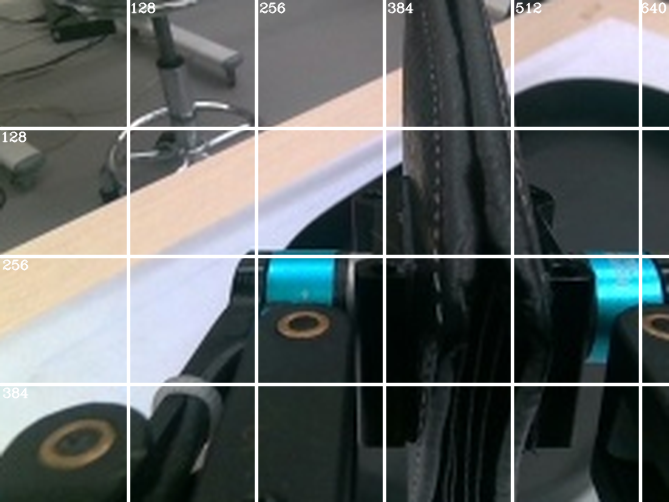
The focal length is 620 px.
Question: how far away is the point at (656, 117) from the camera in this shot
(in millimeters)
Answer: 346 mm

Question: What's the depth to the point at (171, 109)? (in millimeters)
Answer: 1176 mm

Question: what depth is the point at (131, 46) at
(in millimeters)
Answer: 1837 mm

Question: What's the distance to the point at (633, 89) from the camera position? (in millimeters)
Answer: 344 mm

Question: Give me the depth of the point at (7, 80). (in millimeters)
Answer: 1709 mm

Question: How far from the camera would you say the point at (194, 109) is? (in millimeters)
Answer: 1195 mm

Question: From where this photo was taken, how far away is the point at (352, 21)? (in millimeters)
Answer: 1961 mm

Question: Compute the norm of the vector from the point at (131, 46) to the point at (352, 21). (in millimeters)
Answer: 680 mm

